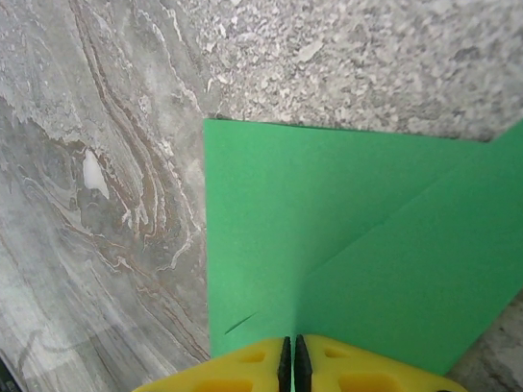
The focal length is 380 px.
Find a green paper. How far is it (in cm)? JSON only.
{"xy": [413, 291], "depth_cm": 7.0}
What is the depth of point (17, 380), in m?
0.424
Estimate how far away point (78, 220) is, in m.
0.174
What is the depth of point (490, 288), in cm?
6.1
